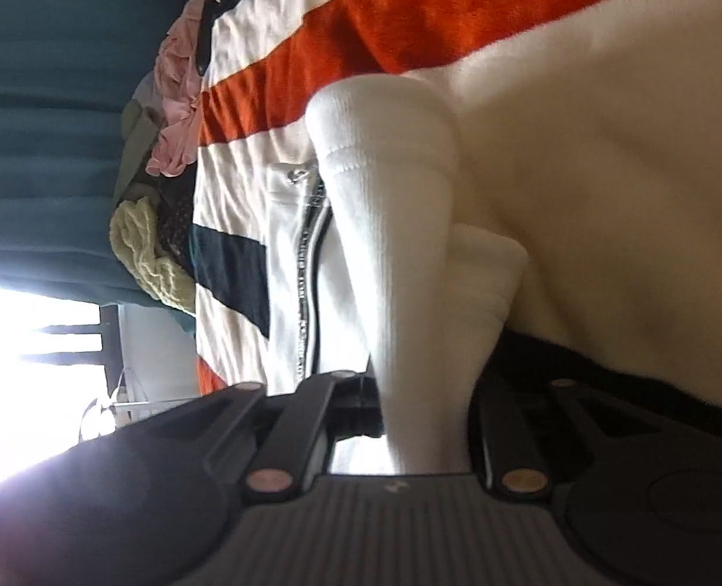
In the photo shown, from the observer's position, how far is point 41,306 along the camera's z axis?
153.5 centimetres

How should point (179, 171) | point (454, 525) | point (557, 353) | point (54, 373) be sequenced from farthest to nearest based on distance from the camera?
point (54, 373) → point (179, 171) → point (557, 353) → point (454, 525)

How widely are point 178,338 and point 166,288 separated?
456 mm

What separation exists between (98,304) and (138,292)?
0.596ft

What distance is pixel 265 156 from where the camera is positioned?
1.231 feet

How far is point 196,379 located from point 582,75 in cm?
184.4

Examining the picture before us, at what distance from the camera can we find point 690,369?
0.083 metres

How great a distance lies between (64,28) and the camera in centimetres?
123.4

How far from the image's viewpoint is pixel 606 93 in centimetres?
9.9

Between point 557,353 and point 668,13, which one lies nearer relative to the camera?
point 668,13

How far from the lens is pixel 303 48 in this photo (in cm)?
29.0

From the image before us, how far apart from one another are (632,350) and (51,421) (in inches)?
89.14

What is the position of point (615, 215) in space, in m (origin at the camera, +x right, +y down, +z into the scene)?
(0.068, -0.020, 0.103)

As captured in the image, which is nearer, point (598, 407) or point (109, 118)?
point (598, 407)

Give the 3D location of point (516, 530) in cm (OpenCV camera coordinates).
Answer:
(1.9, 3.1, 4.8)

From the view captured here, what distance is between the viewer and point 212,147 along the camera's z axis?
0.520 metres

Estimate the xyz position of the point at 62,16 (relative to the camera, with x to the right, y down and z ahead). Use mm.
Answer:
(-1283, -1092, 1215)

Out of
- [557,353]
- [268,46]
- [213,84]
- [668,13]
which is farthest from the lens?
[213,84]

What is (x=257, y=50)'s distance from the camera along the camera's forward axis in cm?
39.6

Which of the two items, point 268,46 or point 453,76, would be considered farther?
point 268,46

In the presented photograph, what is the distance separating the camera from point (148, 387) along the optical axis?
5.440 feet

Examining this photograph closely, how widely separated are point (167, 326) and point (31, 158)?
2.943 ft

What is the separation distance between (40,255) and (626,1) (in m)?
1.810
